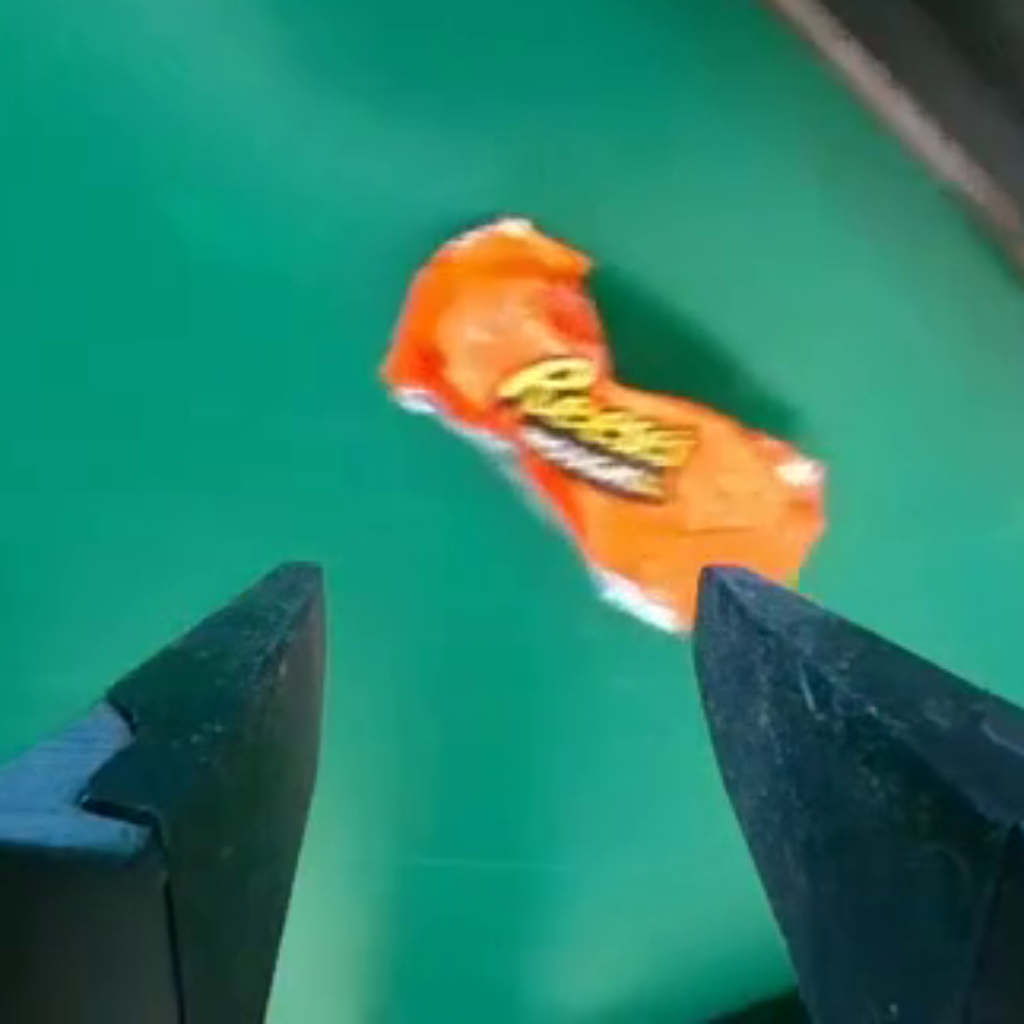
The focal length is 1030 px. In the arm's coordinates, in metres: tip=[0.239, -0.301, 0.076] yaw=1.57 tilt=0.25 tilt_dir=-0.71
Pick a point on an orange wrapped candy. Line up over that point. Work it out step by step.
Orange wrapped candy: pixel (600, 454)
Where the gripper would land: (564, 400)
Error right in the image ≈ 0.006 m
Error up in the image ≈ -0.009 m
Image right, in the arm's axes = (cos(yaw), sin(yaw)) = (cos(1.57), sin(1.57)) = (0.001, 1.000)
Image up, in the arm's axes = (-sin(yaw), cos(yaw)) = (-1.000, 0.001)
Move = error right × image right + error up × image up = 0.006 × (0.001, 1.000) + (-0.009) × (-1.000, 0.001) = (0.009, 0.006) m
New position = tip + move = (0.239, -0.301) + (0.009, 0.006) = (0.248, -0.295) m
Distance to move = √(0.009² + 0.006²) = 0.011 m
Lined up before the move (within 0.02 m)? 0.011 < 0.02, so yes
